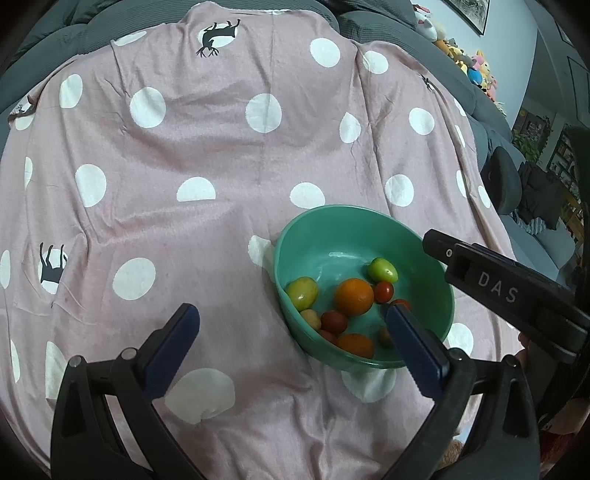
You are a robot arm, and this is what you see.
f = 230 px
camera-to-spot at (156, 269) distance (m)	0.260
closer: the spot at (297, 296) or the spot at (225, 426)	spot at (225, 426)
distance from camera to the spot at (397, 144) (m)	0.425
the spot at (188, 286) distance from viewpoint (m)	0.251
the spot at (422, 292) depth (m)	0.256
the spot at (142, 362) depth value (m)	0.058
